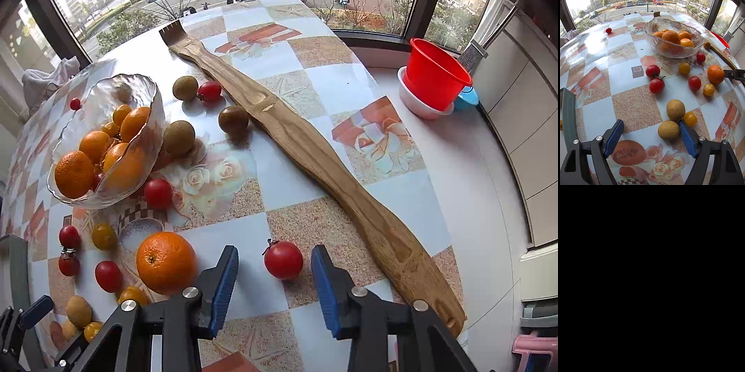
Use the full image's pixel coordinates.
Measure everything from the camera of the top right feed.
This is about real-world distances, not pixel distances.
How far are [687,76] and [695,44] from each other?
0.086 meters

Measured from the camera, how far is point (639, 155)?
0.100 m

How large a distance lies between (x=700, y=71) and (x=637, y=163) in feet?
0.654

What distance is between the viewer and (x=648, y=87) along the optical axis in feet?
0.463

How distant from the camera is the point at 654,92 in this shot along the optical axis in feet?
0.415

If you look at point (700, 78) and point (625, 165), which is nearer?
point (625, 165)

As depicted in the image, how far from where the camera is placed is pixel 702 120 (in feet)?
0.399

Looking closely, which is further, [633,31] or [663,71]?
[633,31]

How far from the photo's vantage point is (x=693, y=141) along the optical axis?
6.7cm

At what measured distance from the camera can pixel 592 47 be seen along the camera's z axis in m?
0.189

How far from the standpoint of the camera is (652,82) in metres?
0.124

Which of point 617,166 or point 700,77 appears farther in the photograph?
point 700,77

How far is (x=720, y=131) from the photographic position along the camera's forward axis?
112 millimetres

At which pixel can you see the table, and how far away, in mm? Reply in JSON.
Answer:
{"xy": [635, 105], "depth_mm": 129}

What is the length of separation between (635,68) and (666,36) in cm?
7.9

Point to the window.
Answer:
(621, 8)

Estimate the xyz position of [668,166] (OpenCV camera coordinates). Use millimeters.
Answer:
(24, 108, 93)

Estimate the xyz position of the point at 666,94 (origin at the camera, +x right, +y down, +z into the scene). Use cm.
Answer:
(2.2, 0.3, 13.7)

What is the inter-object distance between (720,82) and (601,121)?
0.223 metres
